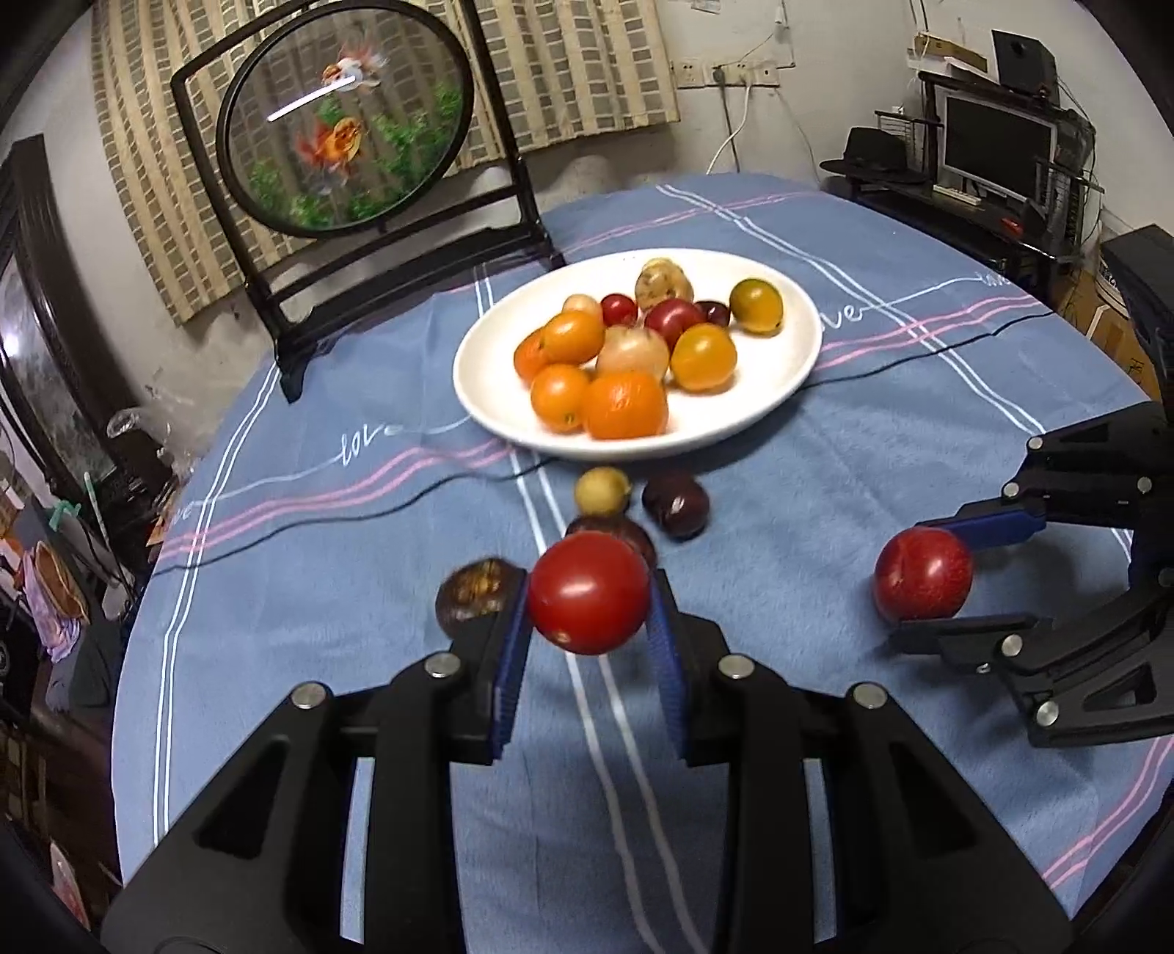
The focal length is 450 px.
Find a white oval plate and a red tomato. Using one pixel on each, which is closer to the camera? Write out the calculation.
White oval plate: pixel (772, 365), depth ≈ 27.1 cm
Red tomato: pixel (588, 584), depth ≈ 10.2 cm
Comparison: 10.2 < 27.1
Closer: red tomato
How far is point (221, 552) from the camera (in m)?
0.27
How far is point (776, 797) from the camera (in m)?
0.05
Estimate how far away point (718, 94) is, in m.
0.88
